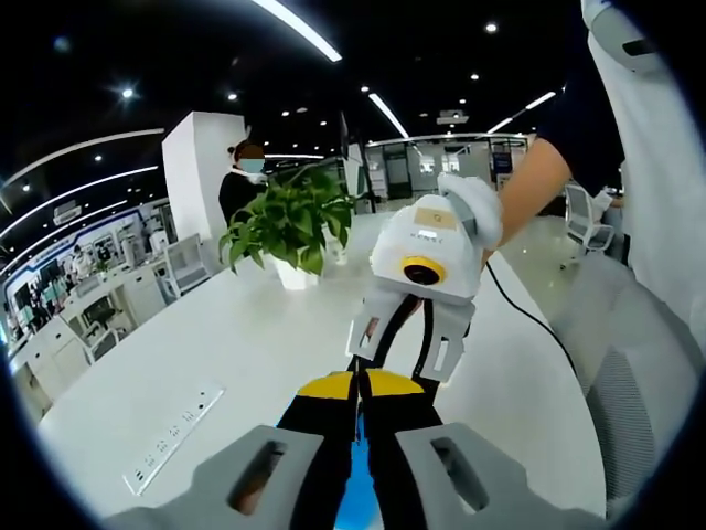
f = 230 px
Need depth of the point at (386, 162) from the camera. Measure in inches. 217.3
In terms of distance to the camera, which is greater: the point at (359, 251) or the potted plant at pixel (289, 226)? point at (359, 251)
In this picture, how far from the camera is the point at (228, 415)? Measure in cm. 26.7
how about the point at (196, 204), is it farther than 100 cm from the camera Yes
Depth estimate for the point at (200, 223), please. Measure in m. 2.620
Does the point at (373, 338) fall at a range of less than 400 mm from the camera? Yes
